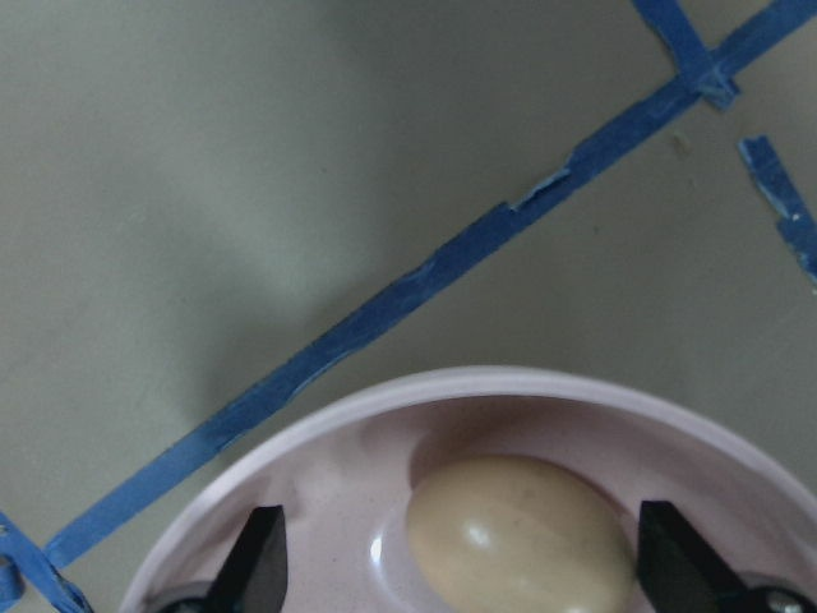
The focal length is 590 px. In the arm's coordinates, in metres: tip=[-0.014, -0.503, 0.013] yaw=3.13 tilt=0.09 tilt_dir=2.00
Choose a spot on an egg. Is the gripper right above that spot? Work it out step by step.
Egg: at (512, 535)
Spot straight below the gripper: (457, 520)
Error right in the picture ≈ 0.012 m
Error up in the picture ≈ 0.004 m
Picture right, in the arm's axes = (cos(yaw), sin(yaw)) = (cos(3.13), sin(3.13)) = (-1.000, 0.012)
Picture up, in the arm's axes = (-sin(yaw), cos(yaw)) = (-0.012, -1.000)
Move = error right × picture right + error up × picture up = 0.012 × (-1.000, 0.012) + 0.004 × (-0.012, -1.000) = (-0.012, -0.004) m
Goal = tip + move = (-0.014, -0.503) + (-0.012, -0.004) = (-0.026, -0.507) m
Length of the move = √((-0.012)² + (-0.004)²) = 0.013 m
Lined up (within 0.02 m)? 0.013 < 0.02, so yes
